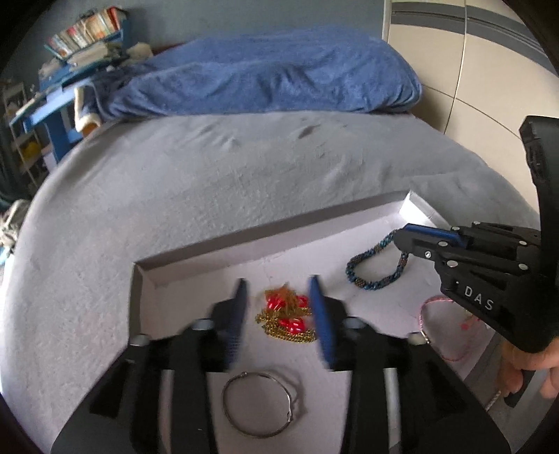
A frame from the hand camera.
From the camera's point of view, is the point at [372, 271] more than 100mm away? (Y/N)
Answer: Y
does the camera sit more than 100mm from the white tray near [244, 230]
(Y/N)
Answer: Y
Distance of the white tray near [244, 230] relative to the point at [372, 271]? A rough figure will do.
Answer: 120mm
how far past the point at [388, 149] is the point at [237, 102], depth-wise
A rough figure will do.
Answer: 201mm
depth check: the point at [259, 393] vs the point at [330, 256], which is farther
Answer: the point at [330, 256]
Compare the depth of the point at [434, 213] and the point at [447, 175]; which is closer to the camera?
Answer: the point at [434, 213]
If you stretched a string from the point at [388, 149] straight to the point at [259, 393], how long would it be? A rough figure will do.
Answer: 485mm
